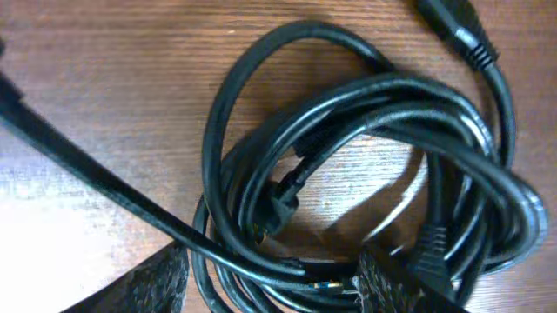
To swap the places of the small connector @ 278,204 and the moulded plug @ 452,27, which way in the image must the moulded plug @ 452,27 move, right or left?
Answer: left
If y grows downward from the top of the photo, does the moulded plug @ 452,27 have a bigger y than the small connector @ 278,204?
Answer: no
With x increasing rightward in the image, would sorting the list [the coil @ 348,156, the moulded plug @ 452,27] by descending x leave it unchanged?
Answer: no
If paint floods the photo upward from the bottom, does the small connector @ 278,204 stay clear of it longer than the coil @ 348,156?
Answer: no
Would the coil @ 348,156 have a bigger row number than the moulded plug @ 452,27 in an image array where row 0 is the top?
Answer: yes
